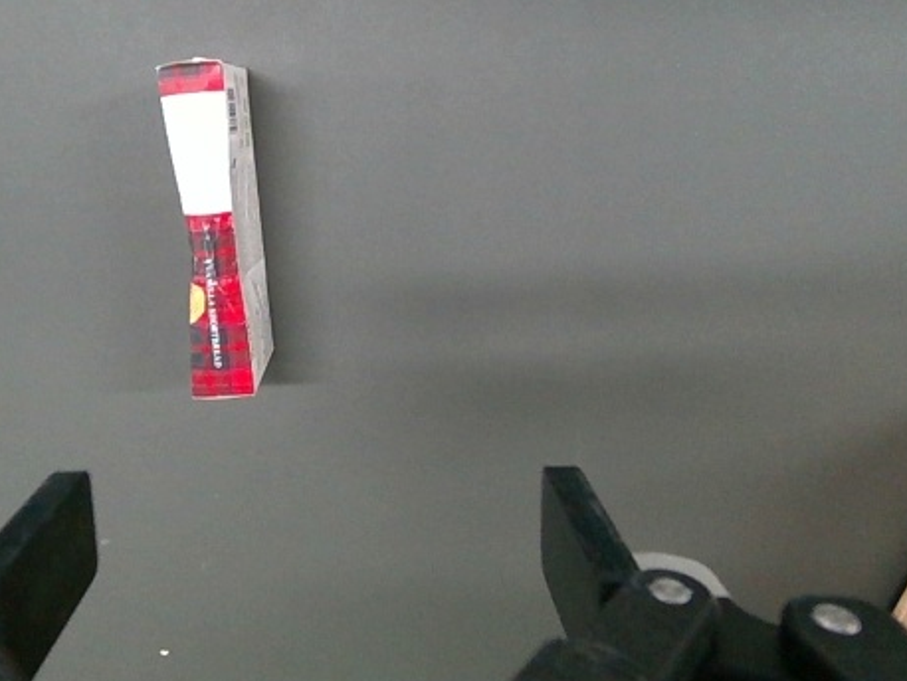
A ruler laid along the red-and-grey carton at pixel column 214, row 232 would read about 8.5 inches.
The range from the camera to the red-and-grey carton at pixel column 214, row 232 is 19.1 inches.
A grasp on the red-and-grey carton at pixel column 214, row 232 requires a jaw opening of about 1.8 inches.
